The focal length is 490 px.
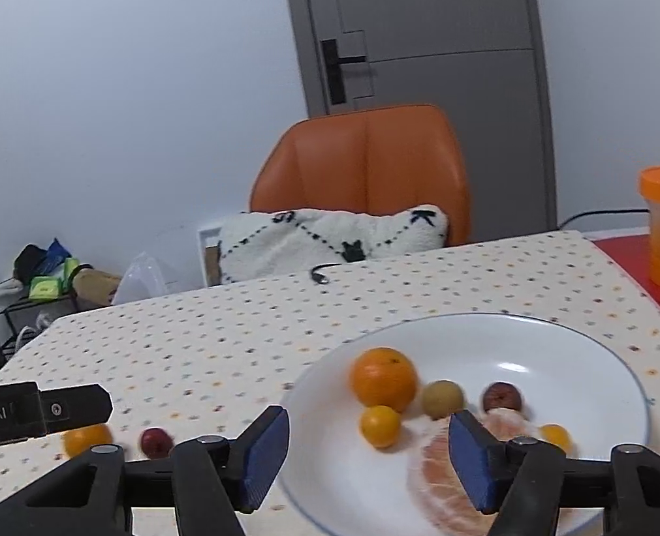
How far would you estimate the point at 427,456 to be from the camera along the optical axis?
0.23 m

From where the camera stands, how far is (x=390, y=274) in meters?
0.54

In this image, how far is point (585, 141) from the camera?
139.6cm

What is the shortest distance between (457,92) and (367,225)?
3.223ft

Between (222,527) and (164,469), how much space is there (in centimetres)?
2.9

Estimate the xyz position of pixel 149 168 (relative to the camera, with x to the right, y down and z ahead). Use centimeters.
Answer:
(-70.2, -39.0, 177.5)

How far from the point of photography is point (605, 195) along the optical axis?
52.19 inches

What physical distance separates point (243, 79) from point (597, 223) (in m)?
1.32

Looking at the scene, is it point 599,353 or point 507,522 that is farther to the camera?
point 599,353

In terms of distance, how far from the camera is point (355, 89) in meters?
1.65

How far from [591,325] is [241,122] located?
1573mm

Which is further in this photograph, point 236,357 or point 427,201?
point 427,201

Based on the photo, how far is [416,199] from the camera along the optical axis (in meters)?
0.95

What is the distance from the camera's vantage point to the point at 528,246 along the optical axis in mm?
529

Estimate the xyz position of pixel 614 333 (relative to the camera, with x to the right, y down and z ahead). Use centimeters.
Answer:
(22.4, 4.9, 33.6)

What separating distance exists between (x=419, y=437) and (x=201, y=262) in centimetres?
171.7

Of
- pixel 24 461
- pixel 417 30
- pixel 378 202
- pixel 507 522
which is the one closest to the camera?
pixel 507 522

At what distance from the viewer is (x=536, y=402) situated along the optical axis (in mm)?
272

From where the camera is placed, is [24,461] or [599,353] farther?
[24,461]

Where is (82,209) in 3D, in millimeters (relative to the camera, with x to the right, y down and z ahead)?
(-1029, -253, 1833)

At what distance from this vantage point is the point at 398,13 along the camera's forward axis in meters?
1.55

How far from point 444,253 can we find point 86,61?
5.670 ft

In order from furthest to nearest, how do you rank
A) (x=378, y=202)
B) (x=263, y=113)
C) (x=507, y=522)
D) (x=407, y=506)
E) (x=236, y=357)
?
(x=263, y=113)
(x=378, y=202)
(x=236, y=357)
(x=407, y=506)
(x=507, y=522)
